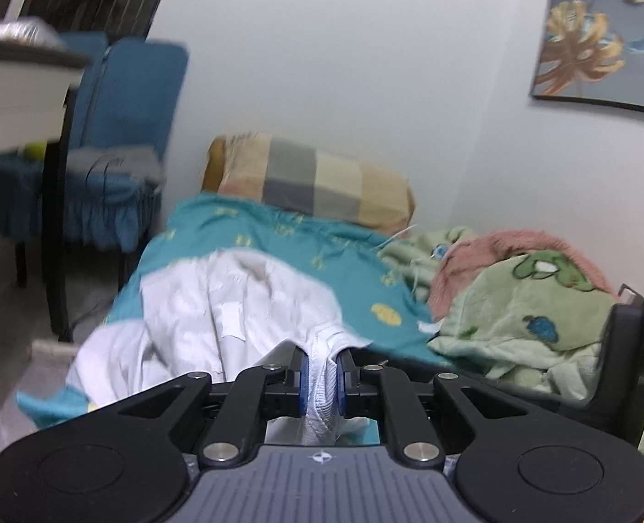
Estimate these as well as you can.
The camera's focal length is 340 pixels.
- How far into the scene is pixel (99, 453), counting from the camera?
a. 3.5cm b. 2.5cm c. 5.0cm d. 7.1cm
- c
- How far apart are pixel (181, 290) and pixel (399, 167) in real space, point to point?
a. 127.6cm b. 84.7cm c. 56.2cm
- a
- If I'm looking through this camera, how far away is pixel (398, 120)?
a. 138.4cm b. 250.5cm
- a
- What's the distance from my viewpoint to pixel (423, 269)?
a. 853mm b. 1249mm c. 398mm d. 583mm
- a
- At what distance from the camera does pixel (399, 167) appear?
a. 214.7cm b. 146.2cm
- b
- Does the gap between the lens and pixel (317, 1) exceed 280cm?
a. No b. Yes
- a
